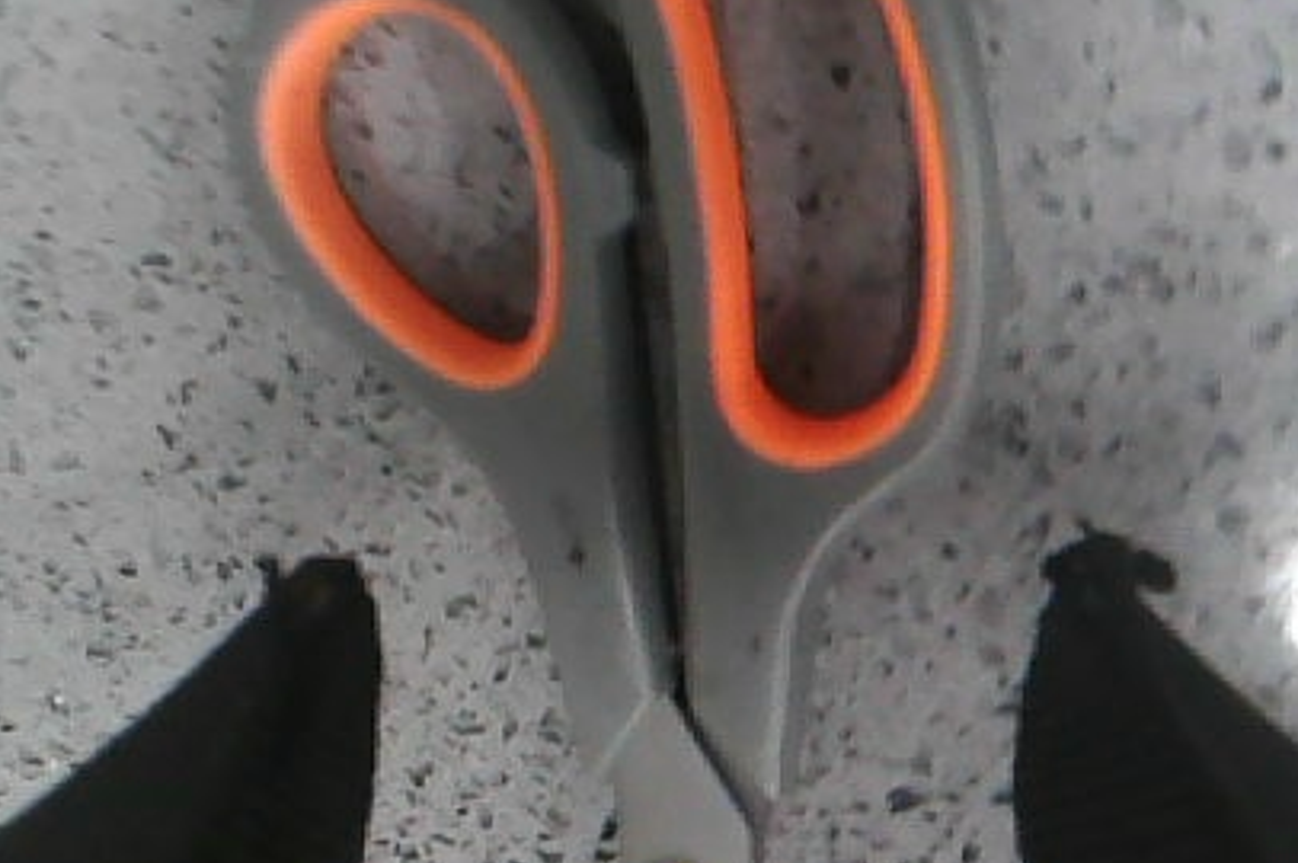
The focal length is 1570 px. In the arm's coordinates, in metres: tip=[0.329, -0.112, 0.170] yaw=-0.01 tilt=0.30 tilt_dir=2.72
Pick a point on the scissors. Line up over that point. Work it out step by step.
Scissors: pixel (679, 519)
Going straight down, the gripper lands at: (818, 462)
Offset right in the image ≈ -0.015 m
Offset up in the image ≈ -0.011 m
Image right, in the arm's axes = (cos(yaw), sin(yaw)) = (cos(-0.01), sin(-0.01)) = (1.000, -0.010)
Image up, in the arm's axes = (-sin(yaw), cos(yaw)) = (0.010, 1.000)
Move = offset right × image right + offset up × image up = -0.015 × (1.000, -0.010) + (-0.011) × (0.010, 1.000) = (-0.015, -0.011) m
Target = tip + move = (0.329, -0.112) + (-0.015, -0.011) = (0.314, -0.123) m
Distance to move = √((-0.015)² + (-0.011)²) = 0.019 m
Lined up already (within 0.02 m)? 0.019 < 0.02, so yes
